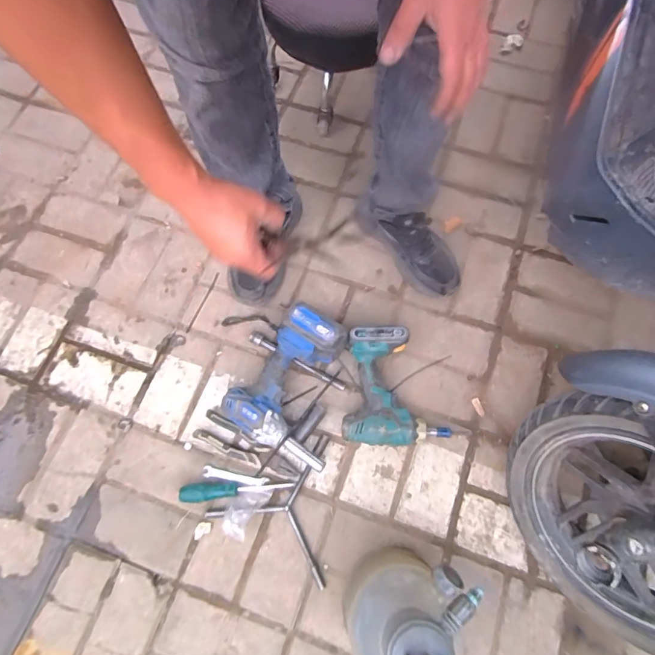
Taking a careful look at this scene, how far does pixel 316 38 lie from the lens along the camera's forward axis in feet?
2.880

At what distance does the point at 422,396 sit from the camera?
0.809 meters

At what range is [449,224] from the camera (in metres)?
0.912

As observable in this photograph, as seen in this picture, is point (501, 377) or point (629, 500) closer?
point (629, 500)

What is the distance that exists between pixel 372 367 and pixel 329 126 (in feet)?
1.854

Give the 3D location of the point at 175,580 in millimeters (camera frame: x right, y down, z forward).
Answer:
(-243, 406, 716)

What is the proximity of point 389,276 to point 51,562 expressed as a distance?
766 millimetres

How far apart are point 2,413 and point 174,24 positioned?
730mm

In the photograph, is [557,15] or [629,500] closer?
[629,500]

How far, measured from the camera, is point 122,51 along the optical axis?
33.3 centimetres

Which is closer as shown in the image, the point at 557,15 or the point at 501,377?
the point at 501,377

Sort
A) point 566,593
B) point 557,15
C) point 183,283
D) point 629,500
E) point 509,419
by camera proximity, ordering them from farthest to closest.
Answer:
point 557,15 → point 183,283 → point 509,419 → point 566,593 → point 629,500

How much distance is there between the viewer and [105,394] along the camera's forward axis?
821 millimetres

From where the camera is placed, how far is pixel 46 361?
84.3cm

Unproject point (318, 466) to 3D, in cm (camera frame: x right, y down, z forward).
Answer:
(-1.5, 22.9, 72.8)

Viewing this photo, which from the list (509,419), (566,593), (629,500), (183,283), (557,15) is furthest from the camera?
(557,15)

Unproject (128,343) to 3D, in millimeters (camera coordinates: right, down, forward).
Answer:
(-381, 30, 854)

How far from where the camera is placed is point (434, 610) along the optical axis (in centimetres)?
53.8

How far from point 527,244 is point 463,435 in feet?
1.398

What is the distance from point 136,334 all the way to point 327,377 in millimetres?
380

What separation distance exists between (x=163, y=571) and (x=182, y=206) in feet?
1.990

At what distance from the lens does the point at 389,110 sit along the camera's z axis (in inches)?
24.76

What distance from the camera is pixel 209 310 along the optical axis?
87.5 cm
